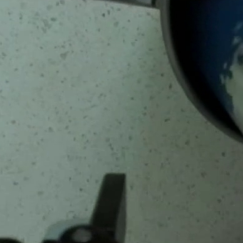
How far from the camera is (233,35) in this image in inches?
9.12

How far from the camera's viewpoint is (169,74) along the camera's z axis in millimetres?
354

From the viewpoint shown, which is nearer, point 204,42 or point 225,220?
point 204,42

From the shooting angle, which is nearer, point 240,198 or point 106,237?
point 106,237

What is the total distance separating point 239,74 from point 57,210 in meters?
0.219

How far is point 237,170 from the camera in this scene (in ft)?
1.210

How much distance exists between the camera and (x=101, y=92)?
360mm

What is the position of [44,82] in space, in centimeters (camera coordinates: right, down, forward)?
(-5.8, -3.0, 36.1)

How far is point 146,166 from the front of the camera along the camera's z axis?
37.2 cm

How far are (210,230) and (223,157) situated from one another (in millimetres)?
65

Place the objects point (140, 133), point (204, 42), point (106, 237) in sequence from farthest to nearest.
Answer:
point (140, 133) → point (204, 42) → point (106, 237)

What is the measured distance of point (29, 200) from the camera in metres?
0.383

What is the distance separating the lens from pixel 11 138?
1.220 feet

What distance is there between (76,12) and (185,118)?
11.5 centimetres

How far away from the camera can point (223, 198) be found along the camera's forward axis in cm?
37.5

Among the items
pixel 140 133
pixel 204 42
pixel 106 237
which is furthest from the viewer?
pixel 140 133

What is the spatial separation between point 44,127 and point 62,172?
0.130ft

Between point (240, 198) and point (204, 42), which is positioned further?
point (240, 198)

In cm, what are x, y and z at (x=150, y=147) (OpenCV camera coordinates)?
(2.4, 2.1, 36.8)

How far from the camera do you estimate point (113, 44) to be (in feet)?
1.154

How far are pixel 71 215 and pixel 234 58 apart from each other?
21.6cm

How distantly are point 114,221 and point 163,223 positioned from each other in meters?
0.265

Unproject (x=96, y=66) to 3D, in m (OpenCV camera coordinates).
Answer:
(-0.018, -0.041, 0.356)
